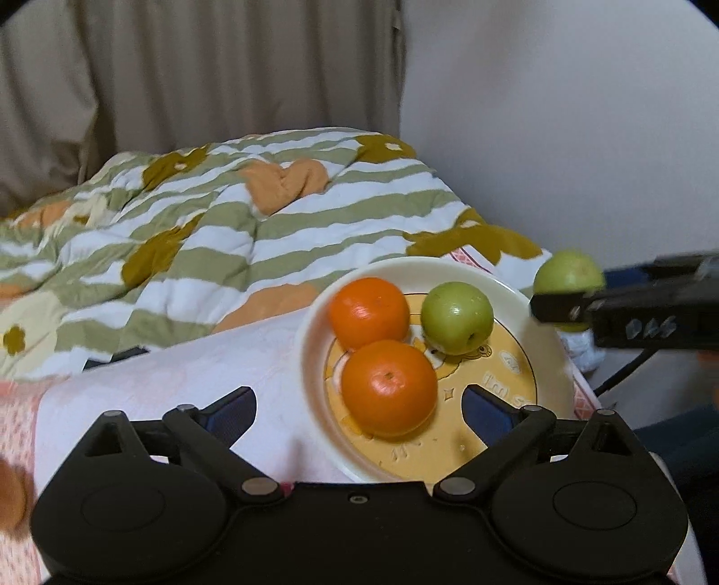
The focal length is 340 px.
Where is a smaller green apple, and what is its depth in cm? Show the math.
Location: (458, 317)
Endpoints: (457, 281), (457, 356)
Size in the image = 356 - 281 = 75 px
Actual size: about 5.4 cm
Distance = focal length * actual size / size in the image = 340 * 5.4 / 75 = 24.5 cm
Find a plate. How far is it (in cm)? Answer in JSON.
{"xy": [314, 315], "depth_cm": 23.4}
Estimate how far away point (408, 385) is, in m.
0.183
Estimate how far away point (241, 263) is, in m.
0.571
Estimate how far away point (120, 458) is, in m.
0.059
